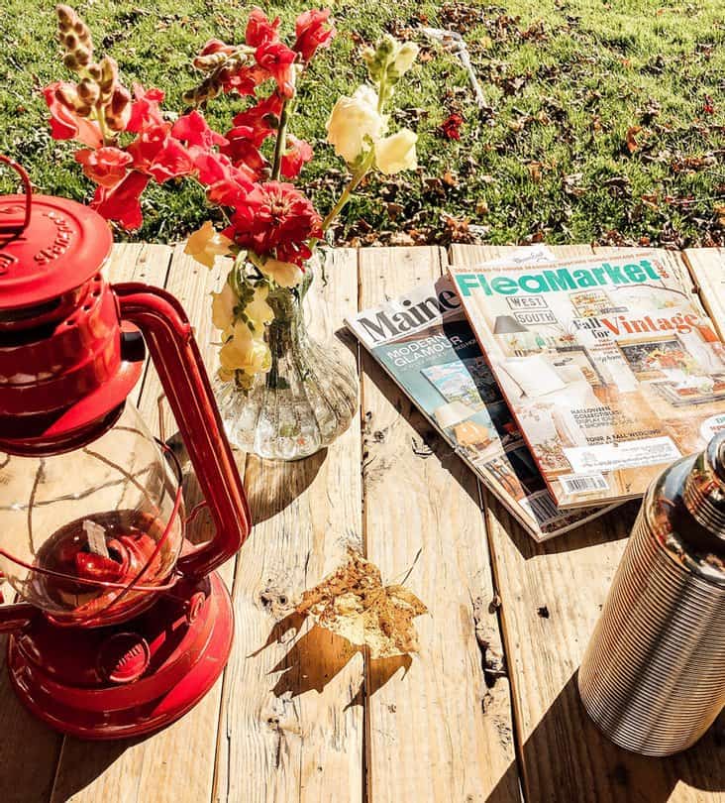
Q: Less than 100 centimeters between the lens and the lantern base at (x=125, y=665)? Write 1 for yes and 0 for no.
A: 1
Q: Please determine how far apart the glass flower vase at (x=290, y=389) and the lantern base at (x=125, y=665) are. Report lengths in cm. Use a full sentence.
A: The vector from the glass flower vase at (x=290, y=389) to the lantern base at (x=125, y=665) has a length of 24.1 centimeters.
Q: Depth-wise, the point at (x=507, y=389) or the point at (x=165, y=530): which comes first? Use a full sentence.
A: The nearer to the camera, of the point at (x=507, y=389) and the point at (x=165, y=530), is the point at (x=165, y=530).
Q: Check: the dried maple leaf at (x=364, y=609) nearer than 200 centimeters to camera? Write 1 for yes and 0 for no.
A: 1
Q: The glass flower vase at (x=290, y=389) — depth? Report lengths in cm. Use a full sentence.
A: The range from the camera to the glass flower vase at (x=290, y=389) is 94.3 centimeters.
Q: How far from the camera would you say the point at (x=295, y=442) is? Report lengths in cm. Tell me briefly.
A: The point at (x=295, y=442) is at a depth of 96.1 centimeters.
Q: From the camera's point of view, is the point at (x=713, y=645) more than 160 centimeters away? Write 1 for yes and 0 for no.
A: 0
